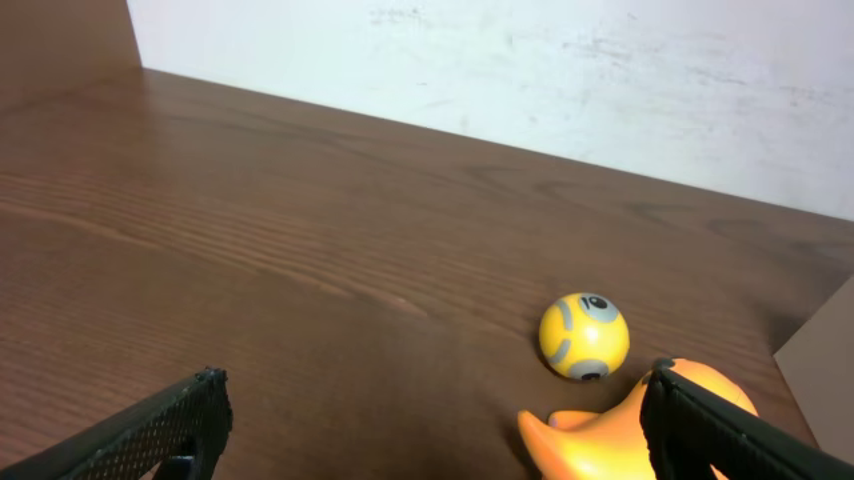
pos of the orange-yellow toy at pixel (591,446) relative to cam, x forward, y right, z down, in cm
(20.2, 7.6, 9.7)
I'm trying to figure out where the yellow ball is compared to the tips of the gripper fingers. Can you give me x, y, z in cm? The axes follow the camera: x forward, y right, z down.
(17.8, 9.7, 2.0)
